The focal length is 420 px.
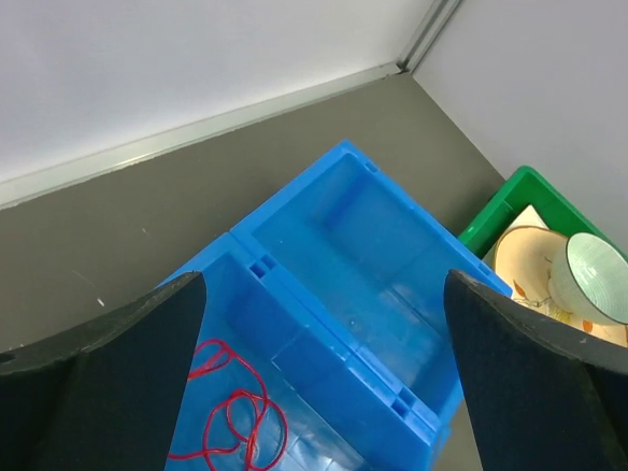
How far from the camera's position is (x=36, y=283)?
1.146ft

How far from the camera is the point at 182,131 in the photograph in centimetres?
48.0

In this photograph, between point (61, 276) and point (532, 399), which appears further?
point (61, 276)

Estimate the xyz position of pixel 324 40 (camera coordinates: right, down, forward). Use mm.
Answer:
(13, -245, 520)

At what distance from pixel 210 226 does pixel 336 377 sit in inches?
8.02

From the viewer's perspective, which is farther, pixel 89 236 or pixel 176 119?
pixel 176 119

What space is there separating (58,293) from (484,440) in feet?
1.158

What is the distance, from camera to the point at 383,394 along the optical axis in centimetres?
28.7

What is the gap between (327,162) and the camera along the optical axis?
0.369 metres

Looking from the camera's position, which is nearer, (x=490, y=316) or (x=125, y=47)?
(x=490, y=316)

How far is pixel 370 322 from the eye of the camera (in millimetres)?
435

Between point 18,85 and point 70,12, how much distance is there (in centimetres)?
7.2

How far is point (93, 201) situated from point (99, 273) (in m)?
0.075

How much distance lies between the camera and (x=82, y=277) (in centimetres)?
36.3

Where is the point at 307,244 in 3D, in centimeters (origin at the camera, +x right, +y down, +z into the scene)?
(-0.7, 1.0, 45.1)

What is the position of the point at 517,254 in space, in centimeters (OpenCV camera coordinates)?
(24.9, 2.3, 50.9)

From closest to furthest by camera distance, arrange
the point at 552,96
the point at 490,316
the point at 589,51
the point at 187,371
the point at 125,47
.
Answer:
the point at 490,316 < the point at 187,371 < the point at 125,47 < the point at 589,51 < the point at 552,96

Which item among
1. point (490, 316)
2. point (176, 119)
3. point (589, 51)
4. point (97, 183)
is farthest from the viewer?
point (589, 51)

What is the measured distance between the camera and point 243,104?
52.6cm

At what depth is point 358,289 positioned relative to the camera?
1.468 feet

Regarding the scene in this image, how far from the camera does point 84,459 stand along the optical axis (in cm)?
7.9

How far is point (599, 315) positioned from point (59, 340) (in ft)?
1.670

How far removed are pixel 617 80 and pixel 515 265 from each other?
0.865ft
